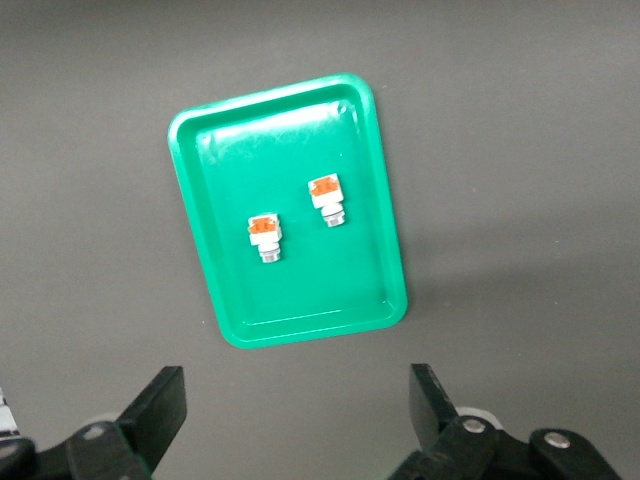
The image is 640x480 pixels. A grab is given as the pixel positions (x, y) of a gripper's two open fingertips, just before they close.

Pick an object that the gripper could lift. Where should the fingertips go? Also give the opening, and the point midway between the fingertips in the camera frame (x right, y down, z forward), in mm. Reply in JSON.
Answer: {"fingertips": [[309, 207], [350, 193]], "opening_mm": 58, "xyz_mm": [9, -58, 518]}

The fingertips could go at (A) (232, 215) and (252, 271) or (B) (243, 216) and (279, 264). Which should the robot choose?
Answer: B

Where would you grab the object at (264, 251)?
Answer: [[248, 240], [289, 232]]

